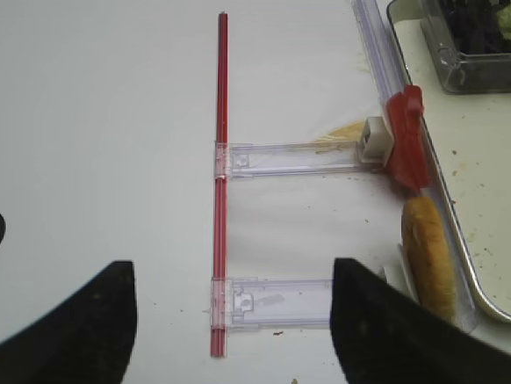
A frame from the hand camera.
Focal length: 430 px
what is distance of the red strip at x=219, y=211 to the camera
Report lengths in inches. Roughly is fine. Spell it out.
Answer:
fifteen inches
